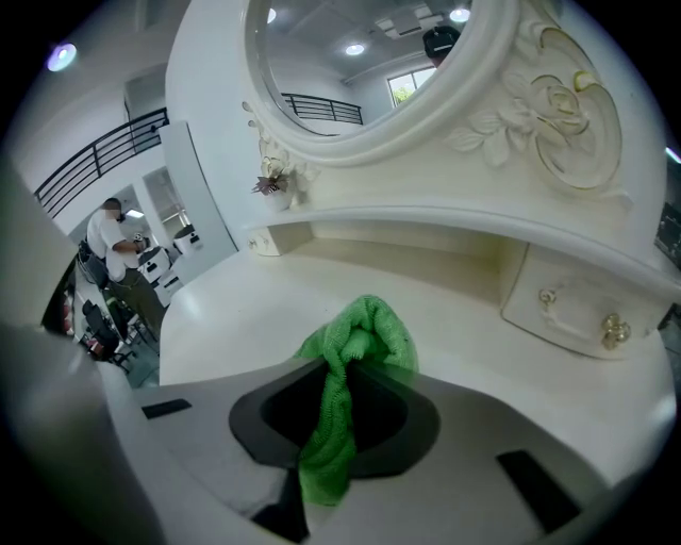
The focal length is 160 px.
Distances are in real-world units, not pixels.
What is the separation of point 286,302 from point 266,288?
2.66 inches

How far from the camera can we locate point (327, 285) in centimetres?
21.3

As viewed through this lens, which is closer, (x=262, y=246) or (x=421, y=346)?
(x=421, y=346)

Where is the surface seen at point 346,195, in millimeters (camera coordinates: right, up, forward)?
(8, 149, 277)

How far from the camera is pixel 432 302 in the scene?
14.6 cm

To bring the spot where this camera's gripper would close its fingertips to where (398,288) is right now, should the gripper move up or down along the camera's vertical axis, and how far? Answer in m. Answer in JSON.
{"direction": "up", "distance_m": 0.039}

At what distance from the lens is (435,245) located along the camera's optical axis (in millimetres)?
217

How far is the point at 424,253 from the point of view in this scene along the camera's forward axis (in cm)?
21.9

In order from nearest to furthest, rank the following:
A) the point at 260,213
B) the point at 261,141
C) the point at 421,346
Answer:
the point at 421,346 → the point at 261,141 → the point at 260,213

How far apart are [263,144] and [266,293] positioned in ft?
1.242

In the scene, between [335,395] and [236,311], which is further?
[236,311]

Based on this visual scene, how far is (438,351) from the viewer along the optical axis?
0.106 meters

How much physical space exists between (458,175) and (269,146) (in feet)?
1.322

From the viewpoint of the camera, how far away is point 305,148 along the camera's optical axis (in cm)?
24.9

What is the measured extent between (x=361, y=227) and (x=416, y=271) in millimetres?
149

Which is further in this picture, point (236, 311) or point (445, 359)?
point (236, 311)

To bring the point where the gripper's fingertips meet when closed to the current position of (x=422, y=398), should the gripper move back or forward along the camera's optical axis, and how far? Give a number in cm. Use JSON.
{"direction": "back", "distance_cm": 5.3}

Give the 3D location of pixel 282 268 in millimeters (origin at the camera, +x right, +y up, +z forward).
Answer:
(-113, 14, 295)

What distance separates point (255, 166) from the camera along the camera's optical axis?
0.403 m

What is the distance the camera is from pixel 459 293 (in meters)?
0.145

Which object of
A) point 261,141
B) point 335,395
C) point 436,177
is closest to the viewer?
point 335,395

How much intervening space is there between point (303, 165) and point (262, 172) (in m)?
0.175

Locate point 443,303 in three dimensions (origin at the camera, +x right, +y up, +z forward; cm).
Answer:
(9.9, -2.7, 14.1)

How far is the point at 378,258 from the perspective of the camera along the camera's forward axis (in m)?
0.240

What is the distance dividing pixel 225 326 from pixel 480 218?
0.290 m

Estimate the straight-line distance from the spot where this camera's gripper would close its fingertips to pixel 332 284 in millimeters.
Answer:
114

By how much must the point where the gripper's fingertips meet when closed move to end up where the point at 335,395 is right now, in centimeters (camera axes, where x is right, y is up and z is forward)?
(0.3, -2.3, -1.7)
